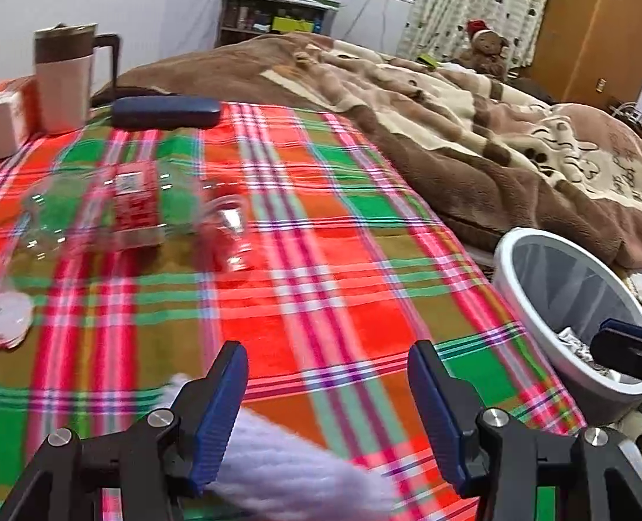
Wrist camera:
> Tell me the distance from the viewpoint to the point at 567,170.
The depth is 812 millimeters.
> The point at 562,242 and the point at 491,28: distance?
Roughly 2500 millimeters.
> Work out how far the point at 166,428 is from the camera's viewpoint.
Somewhere near 73 millimeters.
